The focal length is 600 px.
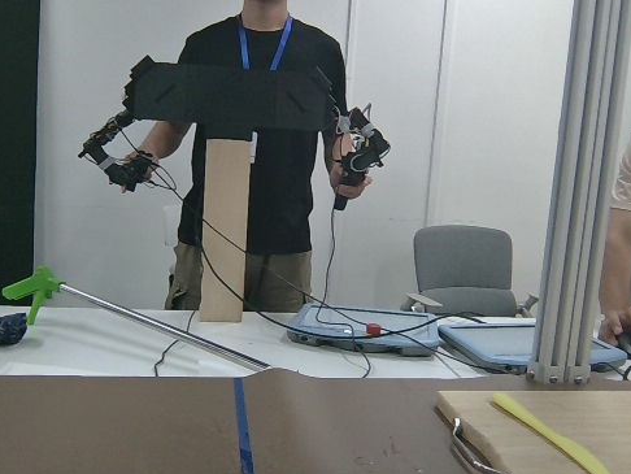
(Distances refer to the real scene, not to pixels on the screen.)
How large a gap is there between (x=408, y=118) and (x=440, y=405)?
2.190m

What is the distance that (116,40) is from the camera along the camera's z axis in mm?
2451

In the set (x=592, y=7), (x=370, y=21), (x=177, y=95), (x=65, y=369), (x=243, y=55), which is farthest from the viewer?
(x=370, y=21)

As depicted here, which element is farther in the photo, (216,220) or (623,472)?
(216,220)

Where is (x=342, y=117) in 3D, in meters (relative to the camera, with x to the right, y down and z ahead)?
(0.059, -0.265, 1.341)

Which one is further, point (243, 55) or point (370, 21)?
point (370, 21)

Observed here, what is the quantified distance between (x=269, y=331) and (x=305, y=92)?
1.678ft

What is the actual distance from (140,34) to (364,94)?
3.214 ft

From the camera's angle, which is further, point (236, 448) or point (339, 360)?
point (339, 360)

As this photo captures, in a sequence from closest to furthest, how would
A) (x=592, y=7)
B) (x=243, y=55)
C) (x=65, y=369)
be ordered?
(x=592, y=7), (x=65, y=369), (x=243, y=55)

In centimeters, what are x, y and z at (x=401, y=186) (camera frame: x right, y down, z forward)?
(38.8, -22.8, 274.3)

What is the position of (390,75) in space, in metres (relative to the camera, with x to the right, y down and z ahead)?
(0.327, -0.707, 2.666)

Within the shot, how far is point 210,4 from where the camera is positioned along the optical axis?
2.502 meters

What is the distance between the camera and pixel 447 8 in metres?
2.661

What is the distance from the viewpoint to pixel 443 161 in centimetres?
275.5

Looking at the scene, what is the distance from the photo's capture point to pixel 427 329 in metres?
1.240

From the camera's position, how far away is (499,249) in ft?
8.170

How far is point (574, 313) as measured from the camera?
2.432ft

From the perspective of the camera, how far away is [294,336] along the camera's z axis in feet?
3.989

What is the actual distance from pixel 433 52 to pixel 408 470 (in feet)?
7.953

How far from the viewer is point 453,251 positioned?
242.8 centimetres

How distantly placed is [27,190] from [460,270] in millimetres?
1733

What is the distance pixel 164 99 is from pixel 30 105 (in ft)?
4.346
